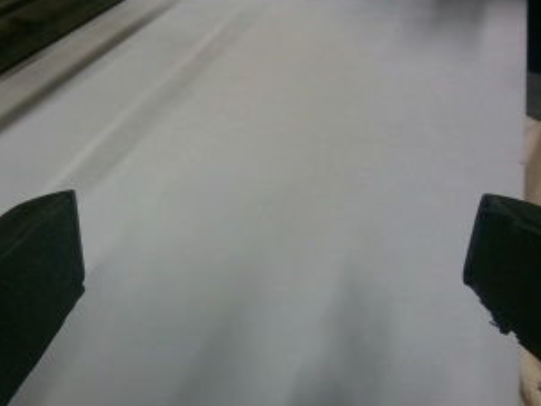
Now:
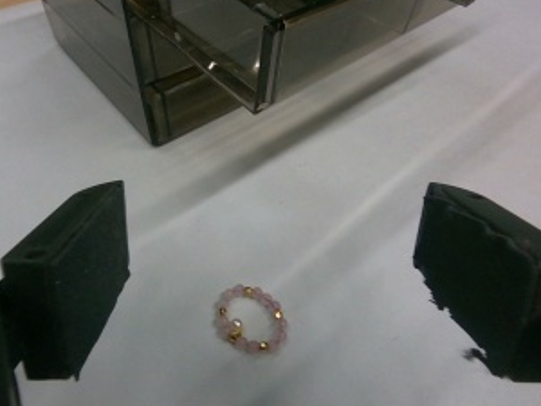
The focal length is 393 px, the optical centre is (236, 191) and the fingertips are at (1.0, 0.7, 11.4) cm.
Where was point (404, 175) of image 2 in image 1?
[109, 132]
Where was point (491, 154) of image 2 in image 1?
[190, 91]
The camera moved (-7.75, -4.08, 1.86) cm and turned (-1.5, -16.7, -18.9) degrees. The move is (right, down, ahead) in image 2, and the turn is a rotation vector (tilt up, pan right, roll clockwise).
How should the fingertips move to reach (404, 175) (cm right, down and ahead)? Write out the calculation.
Match in image 1: (109, 132)
Lens distortion: small
With the camera's turn undone = (109, 132) rotated by (1.5, 16.7, 18.9) degrees = (252, 106)
Parallax in x = 252 - 404 = -152 px
Pixels from centre = 252 - 236 = 16 px
Depth = (focal length * move right - pixels from centre * move ahead) / parallax = (393 * (-7.75) - 16 * 1.86) / (-152) = (-3045.75 - 29.76) / (-152) = -3075.51 / (-152) = 20.2 cm
Right of the camera = (x - centre x) * depth / focal length = (404 - 236) * 20.2 / 393 = 8.6 cm
Down from the camera = (y - centre y) * depth / focal length = (175 - 191) * 20.2 / 393 = -0.8 cm
Offset = (right, down, depth) - fingertips = (8.6, -0.8, 20.2) - (1.0, 0.7, 11.4) = (7.6, -1.5, 8.8) cm
Would closing now pinch that exact spot? no
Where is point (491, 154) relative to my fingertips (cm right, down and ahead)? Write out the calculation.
Match in image 1: (190, 91)
Lens distortion: small
With the camera's turn undone = (190, 91) rotated by (1.5, 16.7, 18.9) degrees = (341, 87)
Parallax in x = 341 - 491 = -150 px
Pixels from centre = 341 - 236 = 105 px
Depth = (focal length * move right - pixels from centre * move ahead) / parallax = (393 * (-7.75) - 105 * 1.86) / (-150) = (-3045.75 - 195.3) / (-150) = -3241.05 / (-150) = 21.6 cm
Right of the camera: about 14.2 cm
Down from the camera: about -2.1 cm
Offset = (right, down, depth) - fingertips = (14.2, -2.1, 21.6) - (1.0, 0.7, 11.4) = (13.2, -2.8, 10.2) cm
Would closing now pinch that exact spot? no
